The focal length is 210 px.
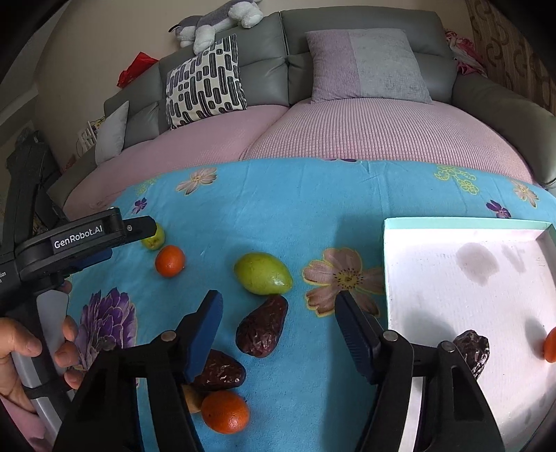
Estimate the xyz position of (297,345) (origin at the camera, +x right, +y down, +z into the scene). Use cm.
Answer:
(1.6, 8.3, 15.1)

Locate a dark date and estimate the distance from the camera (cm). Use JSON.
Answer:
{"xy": [262, 327], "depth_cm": 14.1}

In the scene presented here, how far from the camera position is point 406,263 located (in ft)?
0.554

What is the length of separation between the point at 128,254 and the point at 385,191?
0.382 meters

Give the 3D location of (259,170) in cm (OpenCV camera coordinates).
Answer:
(-2.8, -11.0, 33.0)

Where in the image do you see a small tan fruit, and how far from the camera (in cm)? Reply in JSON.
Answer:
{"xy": [193, 398], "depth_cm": 11.9}

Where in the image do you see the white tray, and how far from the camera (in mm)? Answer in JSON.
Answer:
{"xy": [452, 236], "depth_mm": 162}

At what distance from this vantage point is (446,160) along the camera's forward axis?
273 mm

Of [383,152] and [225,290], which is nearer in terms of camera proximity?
[225,290]

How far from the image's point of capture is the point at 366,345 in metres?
0.070

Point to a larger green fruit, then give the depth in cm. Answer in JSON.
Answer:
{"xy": [263, 274], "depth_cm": 17.4}

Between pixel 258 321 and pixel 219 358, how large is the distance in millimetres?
42

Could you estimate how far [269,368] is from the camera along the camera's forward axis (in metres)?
0.143

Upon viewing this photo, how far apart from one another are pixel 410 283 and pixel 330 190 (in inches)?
6.11

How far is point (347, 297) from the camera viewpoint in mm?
101

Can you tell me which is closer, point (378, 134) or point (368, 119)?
point (378, 134)

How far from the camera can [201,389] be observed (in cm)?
12.7

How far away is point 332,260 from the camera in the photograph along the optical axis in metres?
0.198

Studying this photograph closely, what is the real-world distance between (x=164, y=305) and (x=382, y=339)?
0.696 ft

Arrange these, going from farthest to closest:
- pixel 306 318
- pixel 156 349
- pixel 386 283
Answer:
1. pixel 306 318
2. pixel 386 283
3. pixel 156 349

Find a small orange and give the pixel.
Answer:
(550, 344)

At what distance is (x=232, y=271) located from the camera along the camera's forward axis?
216mm
